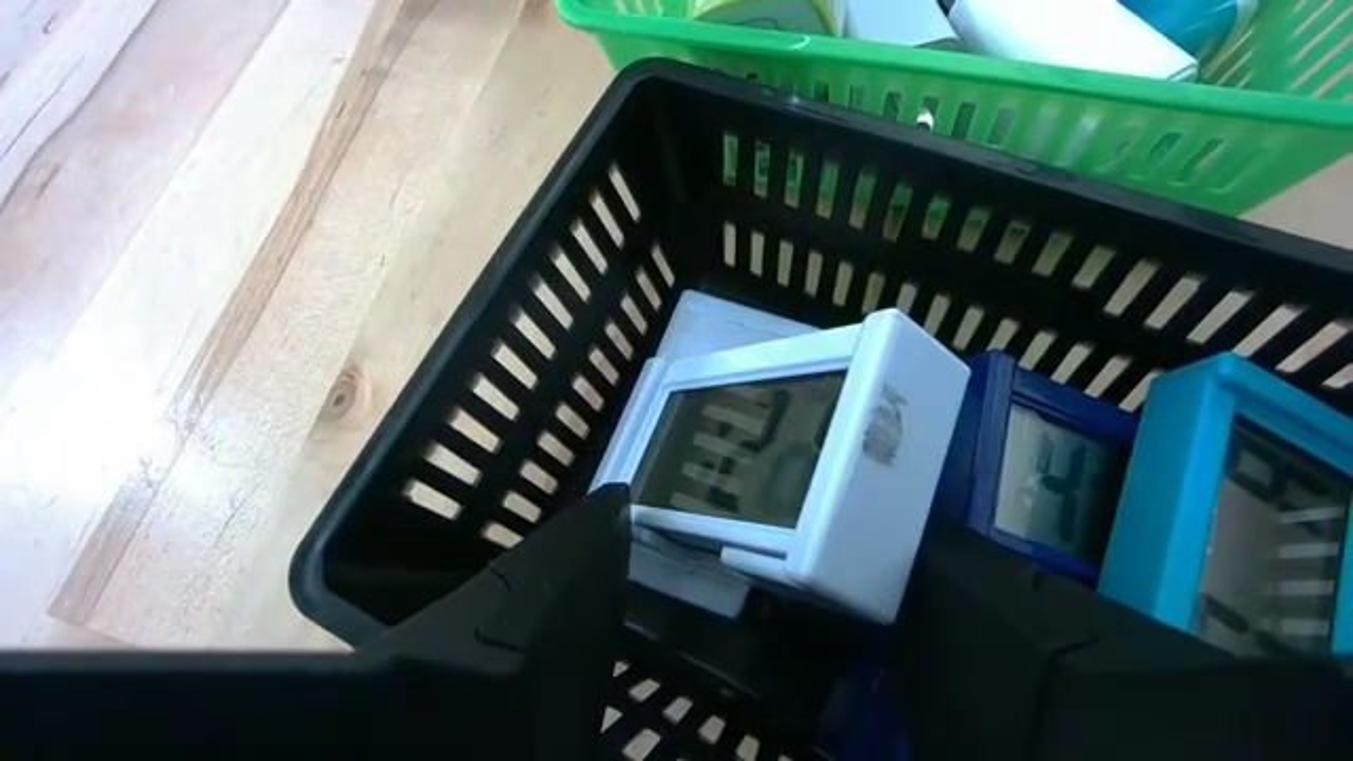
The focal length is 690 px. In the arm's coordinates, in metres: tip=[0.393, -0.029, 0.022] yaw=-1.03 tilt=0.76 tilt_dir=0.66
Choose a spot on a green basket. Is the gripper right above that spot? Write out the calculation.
Green basket: pixel (1199, 144)
Spot straight below the gripper: (745, 506)
Error right in the image ~ 0.084 m
Error up in the image ~ 0.063 m
Image right, in the arm's axes = (cos(yaw), sin(yaw)) = (cos(-1.03), sin(-1.03)) = (0.515, -0.857)
Image up, in the arm's axes = (-sin(yaw), cos(yaw)) = (0.857, 0.515)
Move = error right * image right + error up * image up = 0.084 * (0.515, -0.857) + 0.063 * (0.857, 0.515) = (0.097, -0.040) m
Target = tip + move = (0.393, -0.029) + (0.097, -0.040) = (0.490, -0.069) m
Distance to move = sqrt(0.097**2 + (-0.040)**2) = 0.105 m
Lined up (within 0.02 m)? 0.105 >= 0.02, so no
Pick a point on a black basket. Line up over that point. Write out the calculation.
Black basket: pixel (734, 191)
Spot straight below the gripper: (745, 506)
Error right in the image ~ -0.001 m
Error up in the image ~ 0.067 m
Image right, in the arm's axes = (cos(yaw), sin(yaw)) = (cos(-1.03), sin(-1.03)) = (0.515, -0.857)
Image up, in the arm's axes = (-sin(yaw), cos(yaw)) = (0.857, 0.515)
Move = error right * image right + error up * image up = -0.001 * (0.515, -0.857) + 0.067 * (0.857, 0.515) = (0.057, 0.035) m
Target = tip + move = (0.393, -0.029) + (0.057, 0.035) = (0.450, 0.006) m
Distance to move = sqrt(0.057**2 + 0.035**2) = 0.067 m
Lined up to begin with (within 0.02 m)? 0.067 >= 0.02, so no
